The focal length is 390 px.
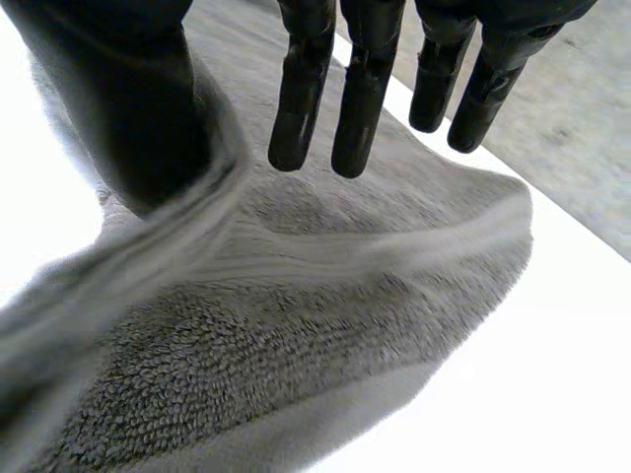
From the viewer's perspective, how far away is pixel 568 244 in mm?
453

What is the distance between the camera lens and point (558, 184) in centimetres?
55.0

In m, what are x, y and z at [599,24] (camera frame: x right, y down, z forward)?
(0.365, -0.265, 0.488)

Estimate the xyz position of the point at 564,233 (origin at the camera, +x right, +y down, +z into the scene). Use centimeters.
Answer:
(31.4, 0.0, 48.0)

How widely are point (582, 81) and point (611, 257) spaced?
0.235 meters

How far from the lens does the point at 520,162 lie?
0.575m

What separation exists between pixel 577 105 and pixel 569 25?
10.5 centimetres

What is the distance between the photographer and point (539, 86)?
0.541 metres

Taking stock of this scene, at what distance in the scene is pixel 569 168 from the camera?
0.538 metres

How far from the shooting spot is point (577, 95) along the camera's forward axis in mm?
516

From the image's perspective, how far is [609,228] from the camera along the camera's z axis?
523 millimetres

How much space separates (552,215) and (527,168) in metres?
0.096

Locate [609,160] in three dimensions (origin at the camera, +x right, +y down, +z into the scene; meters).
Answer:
(0.394, -0.097, 0.508)

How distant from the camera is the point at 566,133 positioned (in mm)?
532

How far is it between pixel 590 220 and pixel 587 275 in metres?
0.166

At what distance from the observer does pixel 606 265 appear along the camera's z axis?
45.6 centimetres
